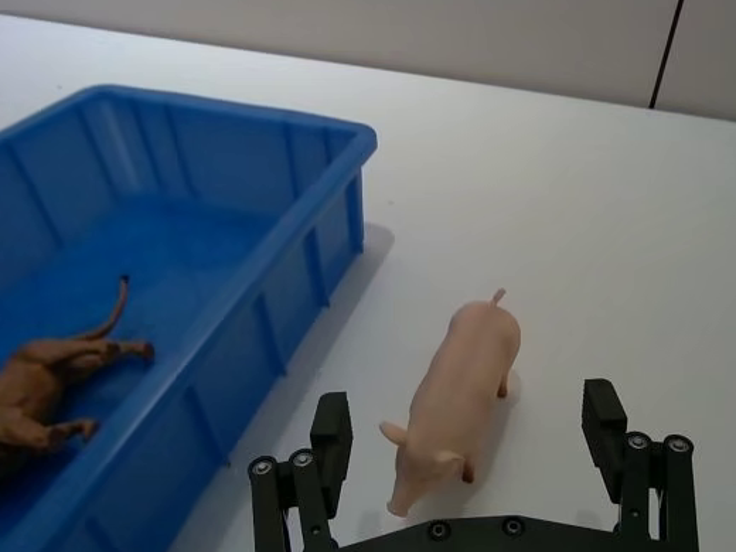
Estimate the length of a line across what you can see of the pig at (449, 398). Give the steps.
True size ≈ 9.0 cm
Opposite edges: (401, 516), (491, 297)
Size in the image = √((491 - 401)² + (516 - 297)²) = 237 px
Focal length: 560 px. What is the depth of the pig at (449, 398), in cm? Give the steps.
Distance = focal length × true size / size in the image = 560 × 9.0 / 237 = 21.3 cm
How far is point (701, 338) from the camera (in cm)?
28.7
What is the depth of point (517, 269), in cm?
32.5
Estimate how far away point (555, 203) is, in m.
0.378
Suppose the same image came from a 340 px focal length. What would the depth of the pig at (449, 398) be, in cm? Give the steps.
Distance = focal length × true size / size in the image = 340 × 9.0 / 237 = 12.9 cm
